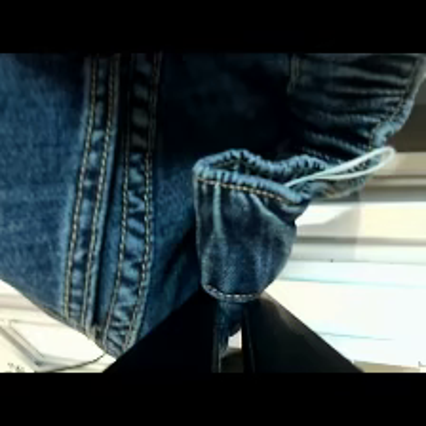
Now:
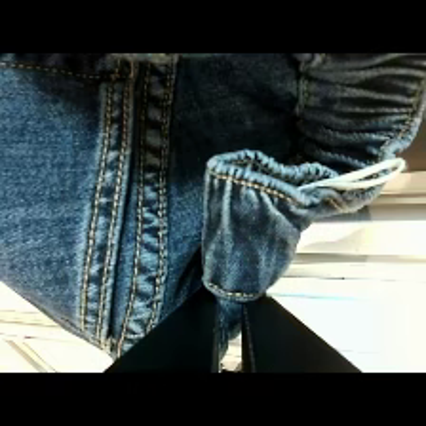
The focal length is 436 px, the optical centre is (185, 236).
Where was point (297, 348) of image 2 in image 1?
on the gripper
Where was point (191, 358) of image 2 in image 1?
on the gripper
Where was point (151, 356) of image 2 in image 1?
on the gripper
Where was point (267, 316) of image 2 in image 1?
on the gripper
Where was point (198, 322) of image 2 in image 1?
on the gripper
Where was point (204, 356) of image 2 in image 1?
on the gripper
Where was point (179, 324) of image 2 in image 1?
on the gripper
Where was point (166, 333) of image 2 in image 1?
on the gripper
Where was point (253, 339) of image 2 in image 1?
on the gripper
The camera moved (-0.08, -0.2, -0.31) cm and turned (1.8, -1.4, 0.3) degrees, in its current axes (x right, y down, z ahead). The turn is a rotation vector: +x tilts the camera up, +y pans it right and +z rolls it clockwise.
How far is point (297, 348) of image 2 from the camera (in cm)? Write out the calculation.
Same point in image 1: it moves with the camera, so can't triangulate
Estimated depth ≈ 10.8 cm
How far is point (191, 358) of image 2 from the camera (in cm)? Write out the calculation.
Same point in image 1: it moves with the camera, so can't triangulate
Estimated depth ≈ 10.5 cm
